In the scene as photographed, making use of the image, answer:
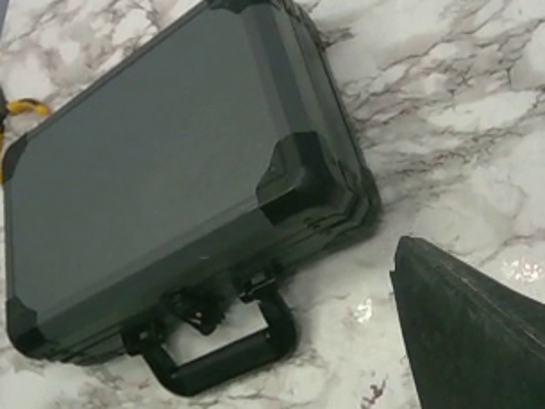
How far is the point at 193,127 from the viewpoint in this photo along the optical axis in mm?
520

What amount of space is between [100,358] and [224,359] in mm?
138

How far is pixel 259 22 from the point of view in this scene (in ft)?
1.693

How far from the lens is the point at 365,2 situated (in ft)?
1.943

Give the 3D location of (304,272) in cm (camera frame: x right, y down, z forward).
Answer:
(2.4, 5.3, 55.6)

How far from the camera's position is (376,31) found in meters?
0.578

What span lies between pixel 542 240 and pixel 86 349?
0.372 metres

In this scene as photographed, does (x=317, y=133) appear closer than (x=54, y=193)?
Yes

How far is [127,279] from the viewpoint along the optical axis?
20.34 inches

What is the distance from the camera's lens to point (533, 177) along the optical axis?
0.477 meters

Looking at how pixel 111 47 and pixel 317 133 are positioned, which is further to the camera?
pixel 111 47

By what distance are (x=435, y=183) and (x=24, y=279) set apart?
13.59 inches

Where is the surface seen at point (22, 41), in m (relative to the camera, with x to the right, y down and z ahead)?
(-0.331, -0.215, 0.893)

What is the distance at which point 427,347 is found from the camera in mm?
129

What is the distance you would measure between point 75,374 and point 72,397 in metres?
0.022

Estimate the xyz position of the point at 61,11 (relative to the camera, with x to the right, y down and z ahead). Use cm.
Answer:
(-26.7, -24.4, 85.7)

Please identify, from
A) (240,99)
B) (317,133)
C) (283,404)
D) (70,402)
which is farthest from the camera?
(70,402)

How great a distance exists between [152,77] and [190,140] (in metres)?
0.079

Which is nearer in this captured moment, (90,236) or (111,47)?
(90,236)

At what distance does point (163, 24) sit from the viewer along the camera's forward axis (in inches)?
28.96

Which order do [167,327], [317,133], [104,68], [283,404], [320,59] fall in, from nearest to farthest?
[317,133]
[283,404]
[320,59]
[167,327]
[104,68]

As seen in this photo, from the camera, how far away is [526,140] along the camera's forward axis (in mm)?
487

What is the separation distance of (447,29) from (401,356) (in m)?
0.247
